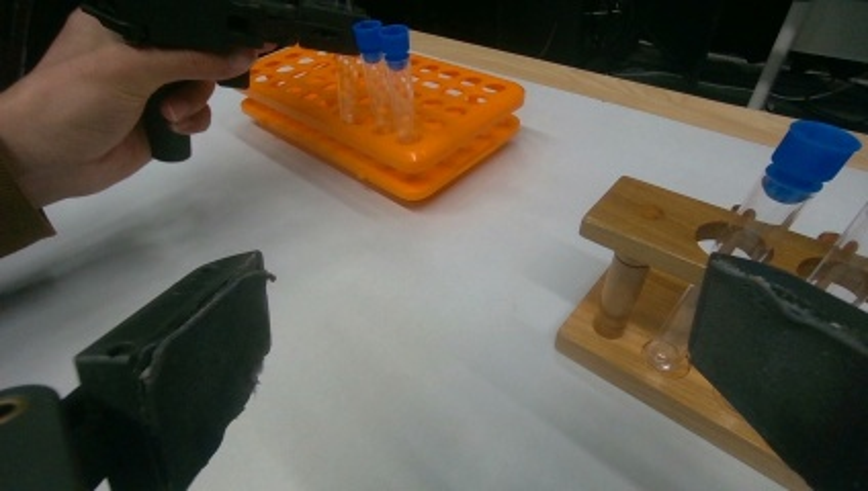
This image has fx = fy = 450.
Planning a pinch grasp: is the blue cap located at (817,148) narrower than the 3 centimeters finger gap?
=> yes
